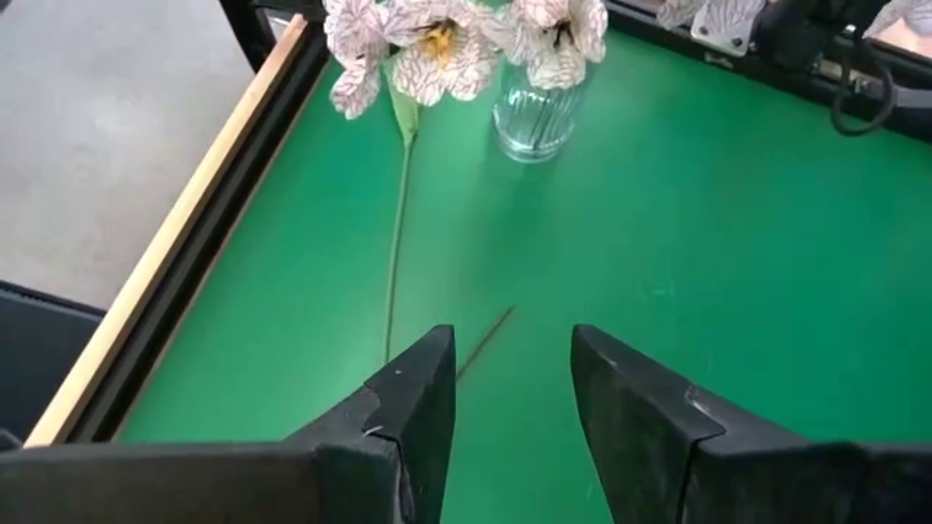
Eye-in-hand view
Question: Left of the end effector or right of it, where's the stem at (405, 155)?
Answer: Left

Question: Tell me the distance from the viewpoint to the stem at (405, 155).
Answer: About 14.5 in

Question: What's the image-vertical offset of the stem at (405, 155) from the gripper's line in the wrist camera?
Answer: Up 0.5 in

